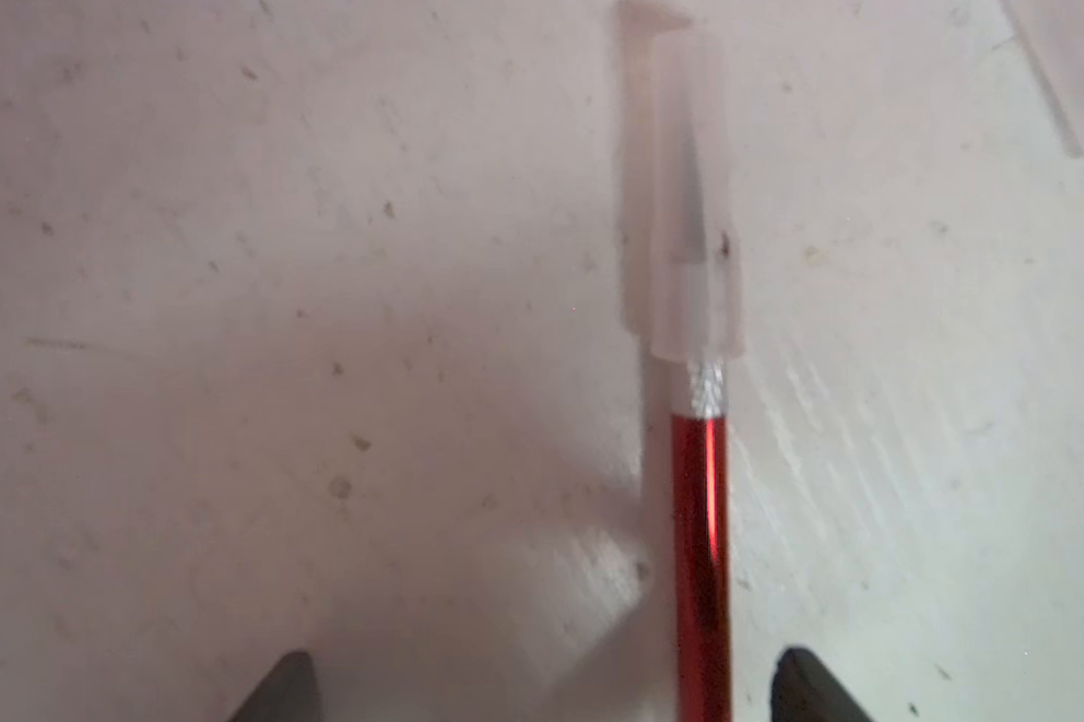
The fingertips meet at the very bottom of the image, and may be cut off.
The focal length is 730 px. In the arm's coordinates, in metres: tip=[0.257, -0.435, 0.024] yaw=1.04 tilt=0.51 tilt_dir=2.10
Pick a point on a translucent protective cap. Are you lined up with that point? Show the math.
Translucent protective cap: at (697, 310)
Going straight down, the gripper lands at: (528, 658)
Offset right in the picture ≈ 0.025 m
Offset up in the picture ≈ 0.046 m
Picture right, in the arm's axes = (cos(yaw), sin(yaw)) = (cos(1.04), sin(1.04)) = (0.506, 0.862)
Picture up, in the arm's axes = (-sin(yaw), cos(yaw)) = (-0.862, 0.506)
Move = offset right · picture right + offset up · picture up = 0.025 · (0.506, 0.862) + 0.046 · (-0.862, 0.506) = (-0.027, 0.045) m
Goal = tip + move = (0.257, -0.435) + (-0.027, 0.045) = (0.230, -0.390) m
Length of the move = √((-0.027)² + 0.045²) = 0.052 m
Lined up (within 0.02 m)? 0.052 ≥ 0.02, so no
